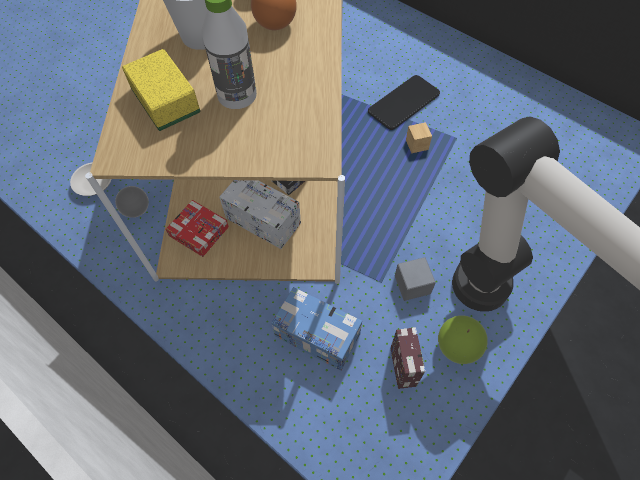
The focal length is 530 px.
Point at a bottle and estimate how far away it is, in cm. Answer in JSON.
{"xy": [229, 54], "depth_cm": 64.3}
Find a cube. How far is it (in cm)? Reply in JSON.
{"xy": [414, 278], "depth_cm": 87.7}
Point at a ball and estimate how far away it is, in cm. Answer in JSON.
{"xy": [132, 201], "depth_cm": 95.6}
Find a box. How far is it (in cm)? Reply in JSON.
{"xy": [261, 210], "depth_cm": 91.0}
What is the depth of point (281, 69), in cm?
75.9
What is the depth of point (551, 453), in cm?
159.0
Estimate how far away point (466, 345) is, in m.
0.803
